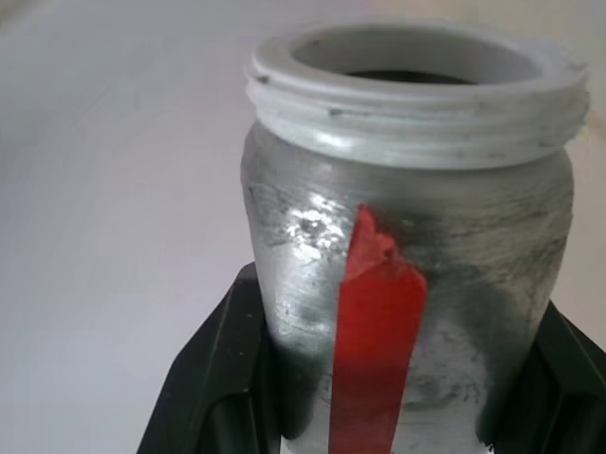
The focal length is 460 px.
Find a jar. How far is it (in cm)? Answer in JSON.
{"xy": [412, 251], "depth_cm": 5.4}
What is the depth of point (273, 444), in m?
0.07
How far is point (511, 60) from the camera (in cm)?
6.3
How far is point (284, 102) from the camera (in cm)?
5.4
